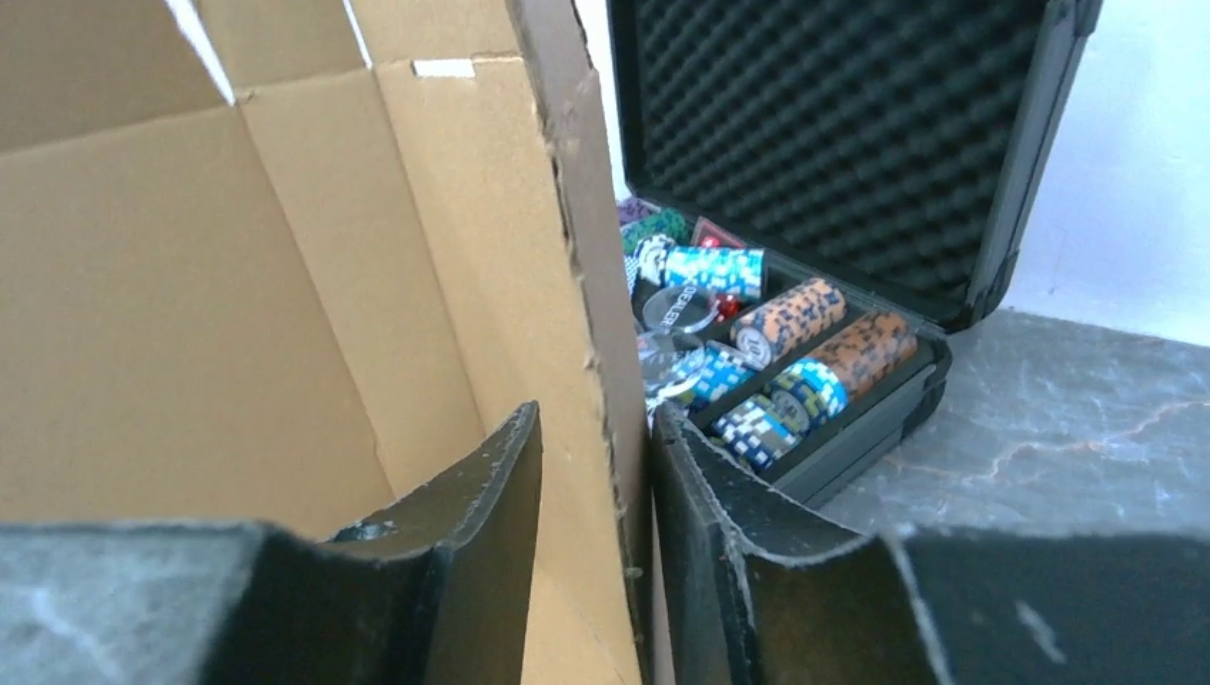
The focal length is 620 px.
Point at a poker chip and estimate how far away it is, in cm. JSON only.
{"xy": [724, 270], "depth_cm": 42.8}
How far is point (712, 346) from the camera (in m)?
0.382
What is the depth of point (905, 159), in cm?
36.4
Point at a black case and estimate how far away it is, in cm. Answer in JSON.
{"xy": [842, 122], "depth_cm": 38.5}
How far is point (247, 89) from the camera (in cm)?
19.8
